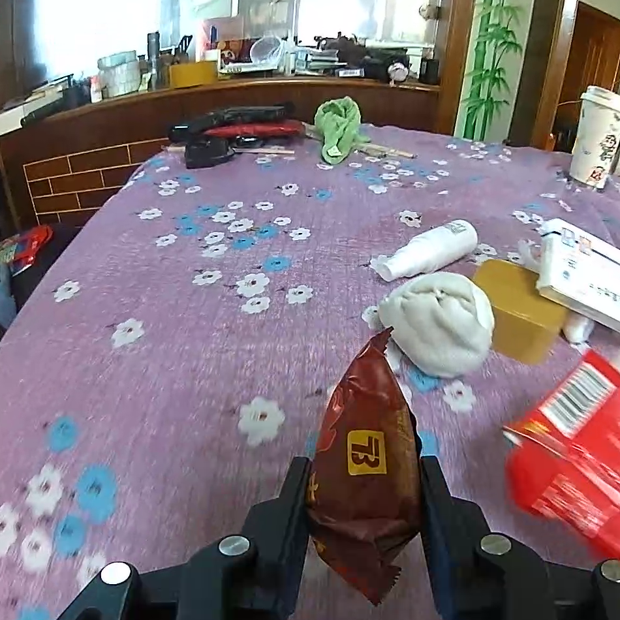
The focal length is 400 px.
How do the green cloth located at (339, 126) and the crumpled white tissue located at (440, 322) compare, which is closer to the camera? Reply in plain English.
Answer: Depth-wise, of the green cloth located at (339, 126) and the crumpled white tissue located at (440, 322), the nearer is the crumpled white tissue.
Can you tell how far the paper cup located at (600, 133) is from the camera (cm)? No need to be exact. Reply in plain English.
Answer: In camera coordinates, the paper cup located at (600, 133) has a depth of 50 cm.
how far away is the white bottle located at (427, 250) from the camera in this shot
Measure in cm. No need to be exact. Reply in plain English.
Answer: The range from the camera to the white bottle located at (427, 250) is 28 cm.
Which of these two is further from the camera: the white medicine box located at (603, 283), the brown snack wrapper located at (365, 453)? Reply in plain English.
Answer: Of the white medicine box located at (603, 283) and the brown snack wrapper located at (365, 453), the one with the larger depth is the white medicine box.
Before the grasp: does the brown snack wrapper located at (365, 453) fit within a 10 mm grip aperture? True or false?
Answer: False.
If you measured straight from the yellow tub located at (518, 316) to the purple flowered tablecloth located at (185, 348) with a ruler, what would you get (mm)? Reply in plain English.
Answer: The yellow tub located at (518, 316) and the purple flowered tablecloth located at (185, 348) are 195 mm apart.
